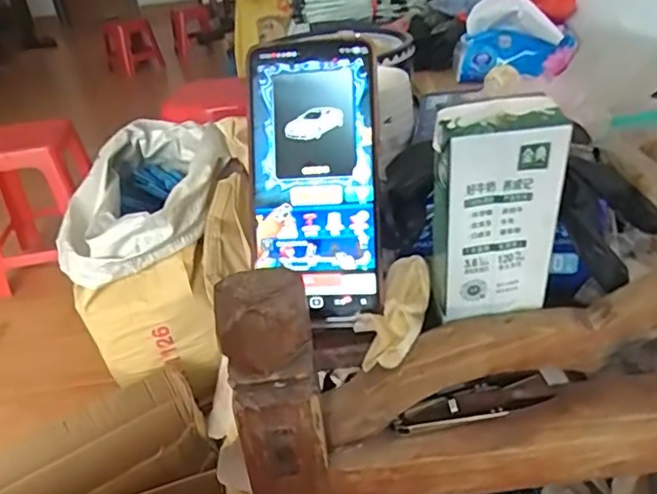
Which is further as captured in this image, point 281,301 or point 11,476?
point 11,476

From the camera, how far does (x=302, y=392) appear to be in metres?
0.293

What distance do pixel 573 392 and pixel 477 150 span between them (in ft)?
0.612

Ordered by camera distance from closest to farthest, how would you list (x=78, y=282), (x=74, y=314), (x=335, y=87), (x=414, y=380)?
(x=414, y=380) < (x=335, y=87) < (x=78, y=282) < (x=74, y=314)

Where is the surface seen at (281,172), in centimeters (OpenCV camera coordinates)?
(-2.8, -4.4, 34.5)

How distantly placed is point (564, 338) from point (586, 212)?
7.3 centimetres

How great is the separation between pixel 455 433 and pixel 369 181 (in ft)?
0.508

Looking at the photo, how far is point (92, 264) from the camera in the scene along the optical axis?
971 mm

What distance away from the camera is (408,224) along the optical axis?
348 mm

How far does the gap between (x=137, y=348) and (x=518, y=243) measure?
91.5 cm

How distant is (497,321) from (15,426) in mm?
1420

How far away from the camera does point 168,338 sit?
105.6 centimetres

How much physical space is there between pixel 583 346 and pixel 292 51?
233mm

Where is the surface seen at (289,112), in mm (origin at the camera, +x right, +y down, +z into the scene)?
(-23, -81, 349)

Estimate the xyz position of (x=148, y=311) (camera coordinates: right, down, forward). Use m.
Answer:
(-0.320, 0.115, 1.028)

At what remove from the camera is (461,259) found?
29.7cm

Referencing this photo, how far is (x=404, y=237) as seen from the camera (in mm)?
345

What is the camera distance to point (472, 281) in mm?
304

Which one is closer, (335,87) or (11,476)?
(335,87)

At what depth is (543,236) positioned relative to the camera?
29.2 cm

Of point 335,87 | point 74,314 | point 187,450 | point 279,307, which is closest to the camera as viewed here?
point 279,307

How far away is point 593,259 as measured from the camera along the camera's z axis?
1.049ft

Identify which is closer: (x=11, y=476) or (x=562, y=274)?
(x=562, y=274)
